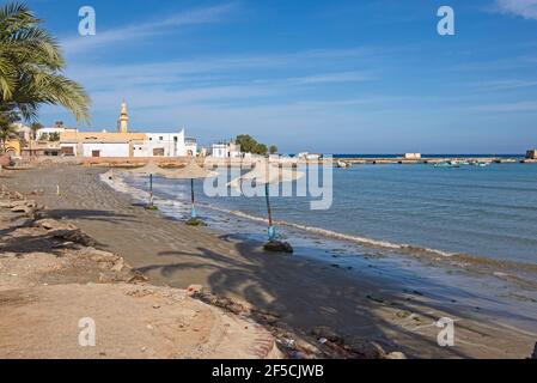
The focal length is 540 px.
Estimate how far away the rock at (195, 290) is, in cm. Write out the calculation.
Edge pixels: (186, 289), (203, 289)
Physical span ≈ 28.5 cm
Span in the image = 203 − 186 = 17 px
Distance = focal length × physical span ÷ span in the image = 540 × 28.5 ÷ 17 = 905.3 cm
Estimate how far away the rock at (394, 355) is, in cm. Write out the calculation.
Edge pixels: (384, 356), (406, 356)
Physical span ≈ 24.0 cm
Span in the image = 406 − 384 = 22 px
Distance = focal length × physical span ÷ span in the image = 540 × 24.0 ÷ 22 = 589.1 cm
